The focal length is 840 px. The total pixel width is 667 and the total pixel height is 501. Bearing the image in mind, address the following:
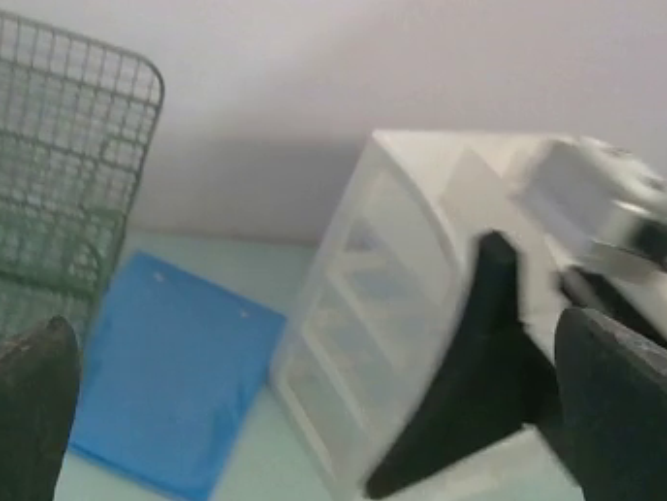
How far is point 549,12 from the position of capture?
0.84 metres

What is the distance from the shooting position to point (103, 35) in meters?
0.71

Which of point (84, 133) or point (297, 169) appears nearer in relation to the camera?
point (84, 133)

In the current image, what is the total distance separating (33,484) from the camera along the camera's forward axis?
0.416 ft

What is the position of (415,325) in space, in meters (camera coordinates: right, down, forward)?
(0.057, 0.052, 0.586)

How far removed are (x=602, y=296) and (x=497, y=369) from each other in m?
0.07

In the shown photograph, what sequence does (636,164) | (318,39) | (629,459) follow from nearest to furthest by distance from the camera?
(629,459)
(636,164)
(318,39)

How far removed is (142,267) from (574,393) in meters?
0.70

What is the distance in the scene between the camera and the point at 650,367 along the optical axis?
11.2 cm

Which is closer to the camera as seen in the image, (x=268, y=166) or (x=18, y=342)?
(x=18, y=342)

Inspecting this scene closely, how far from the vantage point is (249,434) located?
0.70 m

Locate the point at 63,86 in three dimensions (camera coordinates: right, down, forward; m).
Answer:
(-0.233, -0.141, 0.708)

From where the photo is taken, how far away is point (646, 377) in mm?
108

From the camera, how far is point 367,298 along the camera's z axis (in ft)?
2.06

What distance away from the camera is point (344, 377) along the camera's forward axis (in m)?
0.66

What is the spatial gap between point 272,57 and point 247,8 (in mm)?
56

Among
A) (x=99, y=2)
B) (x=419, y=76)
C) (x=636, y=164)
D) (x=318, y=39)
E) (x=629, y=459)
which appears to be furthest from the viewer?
(x=419, y=76)

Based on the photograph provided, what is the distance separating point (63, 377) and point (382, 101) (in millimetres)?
733

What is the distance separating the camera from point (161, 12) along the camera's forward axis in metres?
0.71

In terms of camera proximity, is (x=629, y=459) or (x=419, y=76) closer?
(x=629, y=459)

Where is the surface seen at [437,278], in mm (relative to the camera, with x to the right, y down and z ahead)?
(70, 19, 566)

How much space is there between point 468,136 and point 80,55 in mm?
337

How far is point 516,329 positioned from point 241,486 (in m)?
0.40
